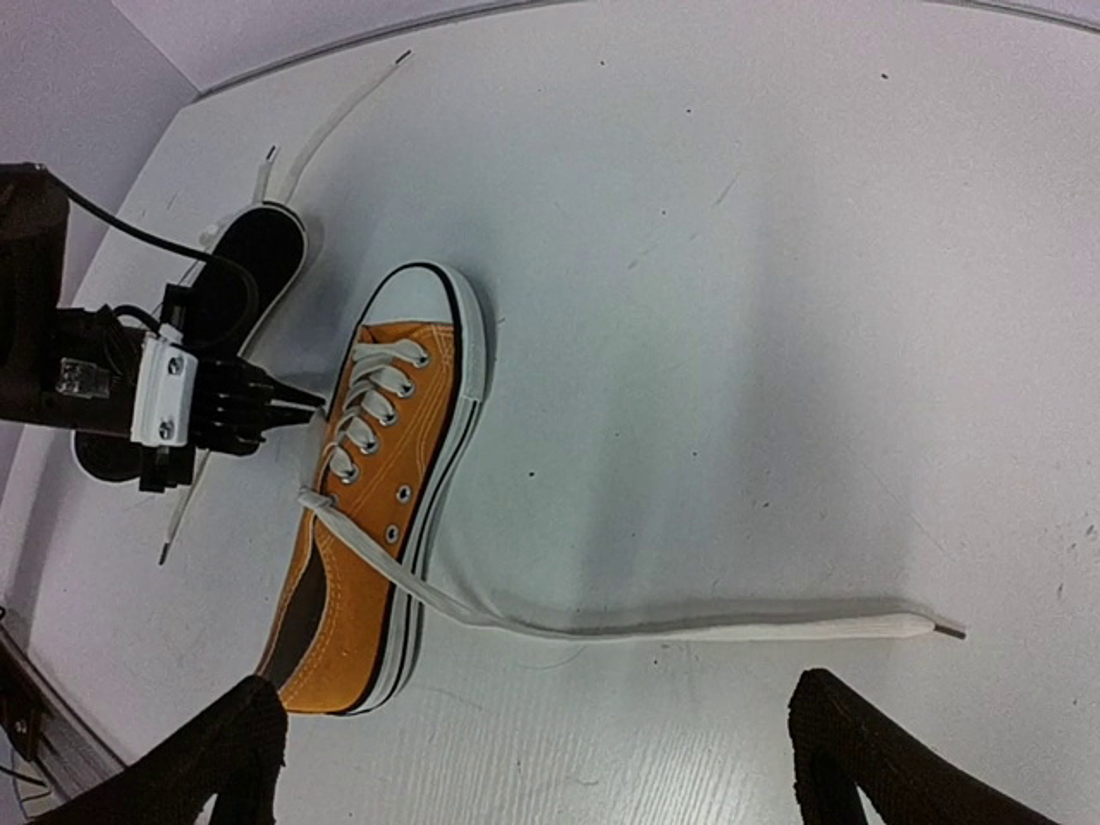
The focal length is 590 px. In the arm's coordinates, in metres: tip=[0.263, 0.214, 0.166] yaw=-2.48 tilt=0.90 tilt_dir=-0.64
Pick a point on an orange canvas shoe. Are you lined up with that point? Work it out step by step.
Orange canvas shoe: pixel (409, 387)
Going straight down, the gripper lands at: (668, 666)
Offset right in the image ≈ -0.108 m
Offset up in the image ≈ 0.131 m
Image right, in the arm's axes = (cos(yaw), sin(yaw)) = (cos(-2.48), sin(-2.48)) = (-0.789, -0.614)
Image up, in the arm's axes = (-sin(yaw), cos(yaw)) = (0.614, -0.789)
Move = offset right × image right + offset up × image up = -0.108 × (-0.789, -0.614) + 0.131 × (0.614, -0.789) = (0.166, -0.037) m
Target = tip + move = (0.263, 0.214) + (0.166, -0.037) = (0.429, 0.177) m
Distance to move = √(0.166² + (-0.037)²) = 0.170 m
Lined up (within 0.02 m)? 0.170 ≥ 0.02, so no
